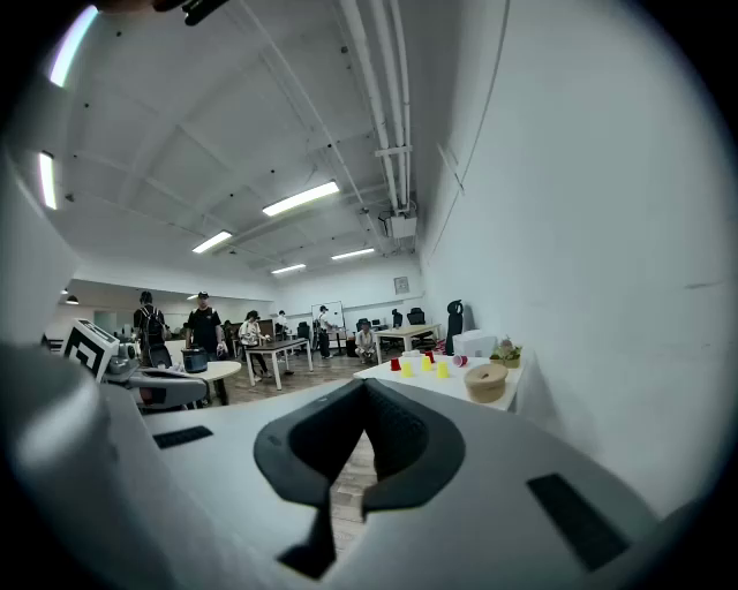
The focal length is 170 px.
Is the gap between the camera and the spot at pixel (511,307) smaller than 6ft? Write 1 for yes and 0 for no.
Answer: 1
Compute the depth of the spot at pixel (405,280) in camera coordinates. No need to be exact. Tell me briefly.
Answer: Roughly 19ft from the viewpoint.
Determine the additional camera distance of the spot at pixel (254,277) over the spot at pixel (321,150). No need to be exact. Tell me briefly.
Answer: Looks like 12ft.
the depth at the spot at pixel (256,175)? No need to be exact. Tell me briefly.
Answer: 8ft or so.
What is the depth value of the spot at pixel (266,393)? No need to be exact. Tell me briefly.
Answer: Depth: 8ft.
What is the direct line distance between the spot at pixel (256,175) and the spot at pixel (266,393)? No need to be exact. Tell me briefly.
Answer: Just about 12ft.
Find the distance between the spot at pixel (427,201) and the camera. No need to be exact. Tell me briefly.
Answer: Around 9ft.
